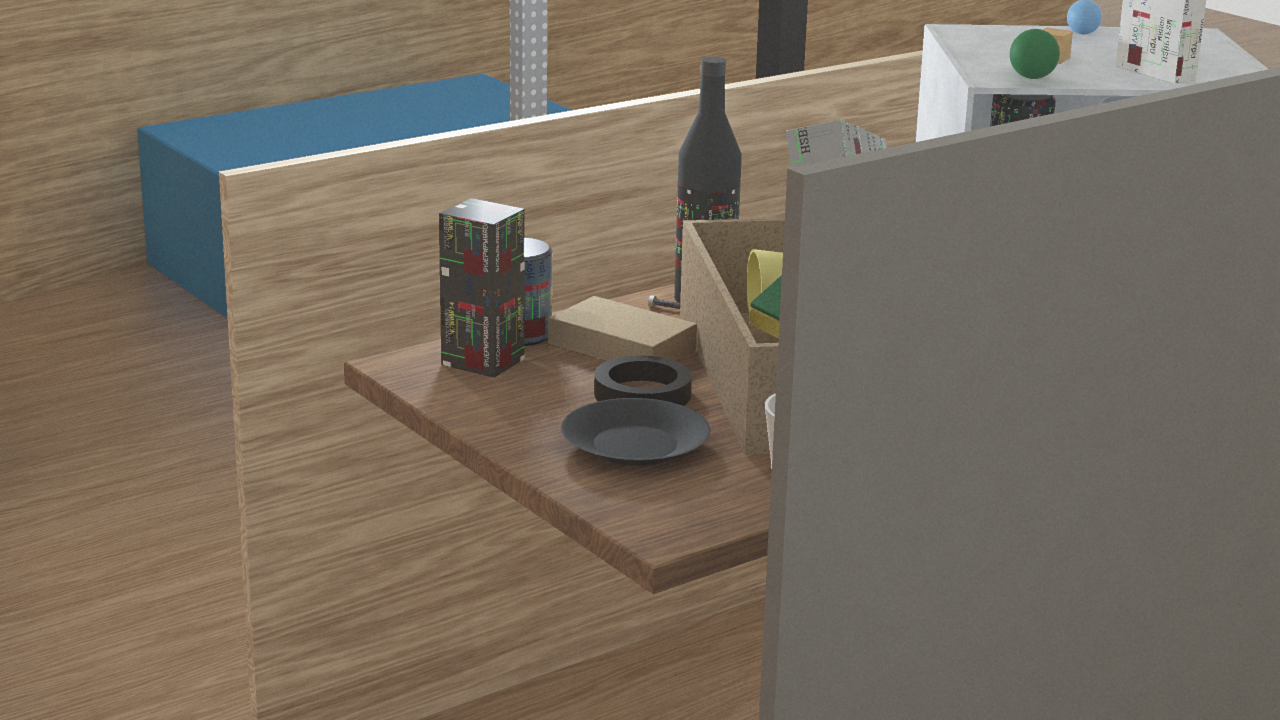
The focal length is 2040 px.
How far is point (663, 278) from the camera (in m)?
2.907
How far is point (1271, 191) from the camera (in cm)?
193.4
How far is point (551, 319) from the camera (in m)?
2.355
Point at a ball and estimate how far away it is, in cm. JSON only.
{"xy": [1084, 16], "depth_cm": 251.7}
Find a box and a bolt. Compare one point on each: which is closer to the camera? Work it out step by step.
Box: pixel (482, 286), depth ≈ 224.0 cm
Bolt: pixel (664, 303), depth ≈ 247.6 cm
Depths: 224.0 < 247.6
Answer: box
